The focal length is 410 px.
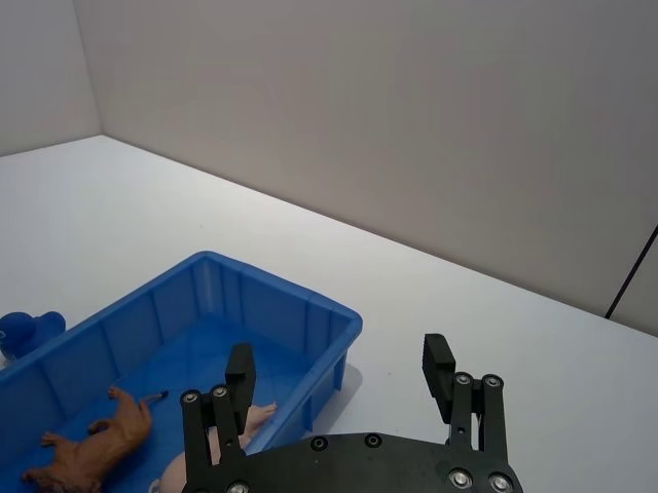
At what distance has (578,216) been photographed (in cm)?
43.9

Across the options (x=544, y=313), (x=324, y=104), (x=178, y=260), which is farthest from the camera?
(x=324, y=104)

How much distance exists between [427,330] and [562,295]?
0.639 ft

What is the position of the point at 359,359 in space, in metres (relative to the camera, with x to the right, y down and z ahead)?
(0.030, 0.106, 0.379)

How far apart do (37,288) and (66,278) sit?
2.9 centimetres

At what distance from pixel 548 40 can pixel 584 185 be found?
0.151m

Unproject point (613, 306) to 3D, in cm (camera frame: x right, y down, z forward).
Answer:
(33.0, 6.9, 46.3)

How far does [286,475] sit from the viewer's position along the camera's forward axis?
10.3 cm

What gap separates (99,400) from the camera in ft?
1.045

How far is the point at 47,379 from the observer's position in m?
0.279

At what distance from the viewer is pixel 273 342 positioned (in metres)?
0.387

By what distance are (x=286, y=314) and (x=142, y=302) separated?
0.121 meters

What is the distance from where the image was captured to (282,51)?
21.75 inches

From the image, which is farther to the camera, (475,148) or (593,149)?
(475,148)

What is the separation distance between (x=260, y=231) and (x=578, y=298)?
412mm

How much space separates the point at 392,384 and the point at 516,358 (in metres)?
0.133

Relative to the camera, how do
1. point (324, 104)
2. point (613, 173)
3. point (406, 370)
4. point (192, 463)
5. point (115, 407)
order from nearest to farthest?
1. point (192, 463)
2. point (115, 407)
3. point (406, 370)
4. point (613, 173)
5. point (324, 104)

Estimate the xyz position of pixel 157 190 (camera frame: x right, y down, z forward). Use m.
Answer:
(-0.279, -0.093, 0.664)

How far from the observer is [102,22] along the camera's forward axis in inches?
28.40

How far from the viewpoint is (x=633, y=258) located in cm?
42.7

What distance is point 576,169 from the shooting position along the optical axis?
0.422 metres

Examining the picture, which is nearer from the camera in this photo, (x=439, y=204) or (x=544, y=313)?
(x=544, y=313)

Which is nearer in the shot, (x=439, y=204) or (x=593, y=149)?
(x=593, y=149)
